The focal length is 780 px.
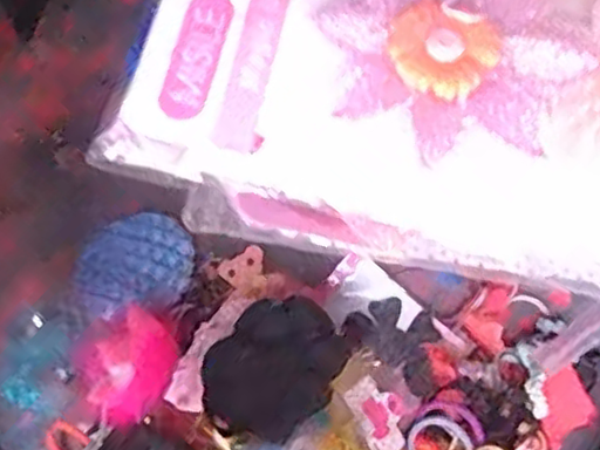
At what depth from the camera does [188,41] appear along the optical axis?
13.6cm

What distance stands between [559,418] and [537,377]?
0.04 m

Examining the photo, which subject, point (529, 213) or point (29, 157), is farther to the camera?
point (29, 157)

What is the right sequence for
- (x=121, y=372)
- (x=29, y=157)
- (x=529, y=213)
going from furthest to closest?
(x=29, y=157), (x=121, y=372), (x=529, y=213)

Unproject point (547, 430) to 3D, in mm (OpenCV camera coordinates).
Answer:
(185, 151, 598)

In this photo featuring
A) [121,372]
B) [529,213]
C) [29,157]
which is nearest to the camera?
[529,213]

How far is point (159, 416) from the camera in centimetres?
59.5

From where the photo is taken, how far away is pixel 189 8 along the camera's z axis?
138mm

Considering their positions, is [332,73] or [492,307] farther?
[492,307]

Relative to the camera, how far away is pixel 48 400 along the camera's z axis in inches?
24.46

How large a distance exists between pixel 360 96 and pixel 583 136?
38 millimetres

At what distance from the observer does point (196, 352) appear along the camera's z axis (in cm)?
59.3

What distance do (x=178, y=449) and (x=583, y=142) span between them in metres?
0.50

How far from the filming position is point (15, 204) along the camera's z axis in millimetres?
722

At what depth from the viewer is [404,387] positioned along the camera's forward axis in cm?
62.1

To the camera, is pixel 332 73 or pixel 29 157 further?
pixel 29 157

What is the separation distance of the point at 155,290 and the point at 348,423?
0.616 feet

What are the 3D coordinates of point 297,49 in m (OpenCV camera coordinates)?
(0.000, -0.032, 0.138)

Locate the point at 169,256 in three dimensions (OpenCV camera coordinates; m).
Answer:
(-0.107, 0.023, 0.661)

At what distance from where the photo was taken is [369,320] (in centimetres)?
65.2

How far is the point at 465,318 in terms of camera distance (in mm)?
639
